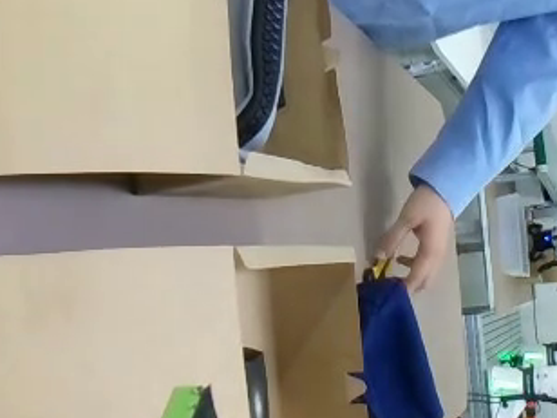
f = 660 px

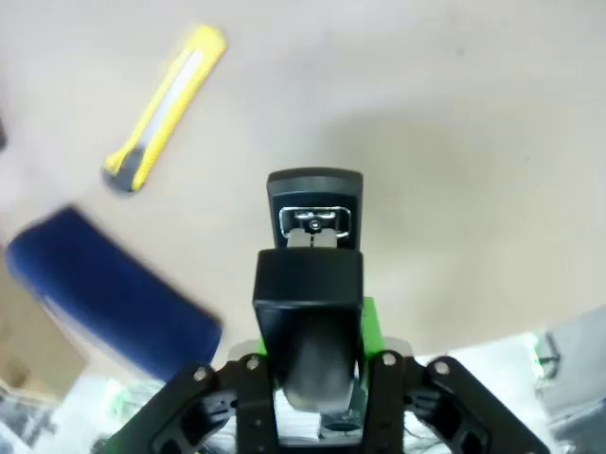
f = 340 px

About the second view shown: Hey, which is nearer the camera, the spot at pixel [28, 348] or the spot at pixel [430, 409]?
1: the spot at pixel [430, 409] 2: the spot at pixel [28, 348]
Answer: 1
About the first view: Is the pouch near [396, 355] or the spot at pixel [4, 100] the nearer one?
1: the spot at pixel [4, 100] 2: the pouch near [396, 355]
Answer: 1
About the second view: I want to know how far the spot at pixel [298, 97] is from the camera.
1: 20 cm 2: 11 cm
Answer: 1
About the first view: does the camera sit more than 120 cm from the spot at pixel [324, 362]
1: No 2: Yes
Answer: 1
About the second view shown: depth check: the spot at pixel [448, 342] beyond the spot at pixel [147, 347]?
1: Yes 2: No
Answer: 1
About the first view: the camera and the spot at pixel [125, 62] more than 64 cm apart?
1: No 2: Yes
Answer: 1
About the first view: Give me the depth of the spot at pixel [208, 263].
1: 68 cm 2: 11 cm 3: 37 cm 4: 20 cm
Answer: 3
